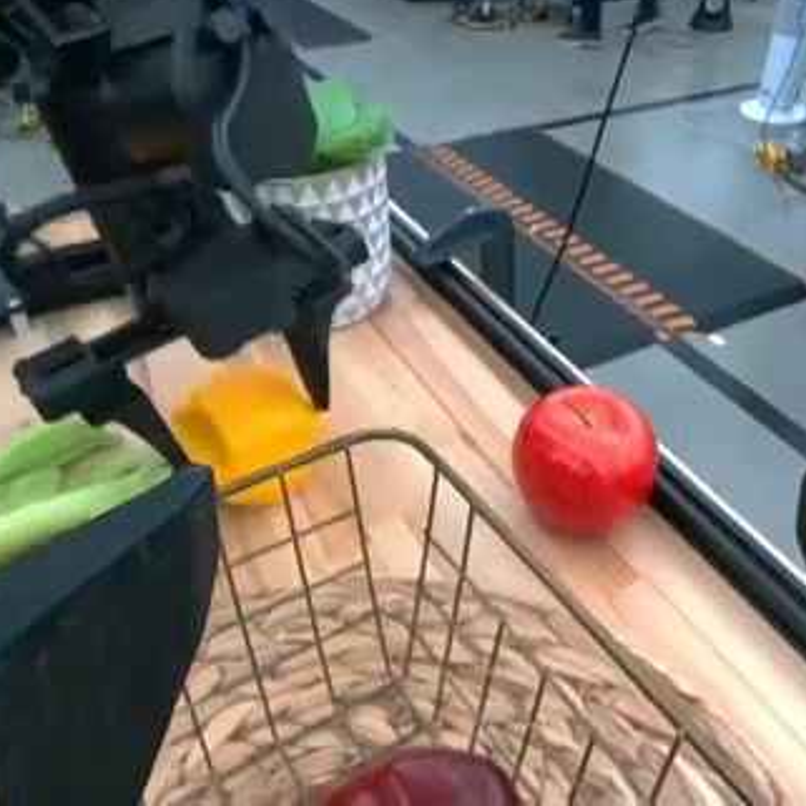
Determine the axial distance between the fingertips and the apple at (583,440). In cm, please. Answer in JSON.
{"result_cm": 29.3}
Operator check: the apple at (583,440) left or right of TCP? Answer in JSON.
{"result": "right"}
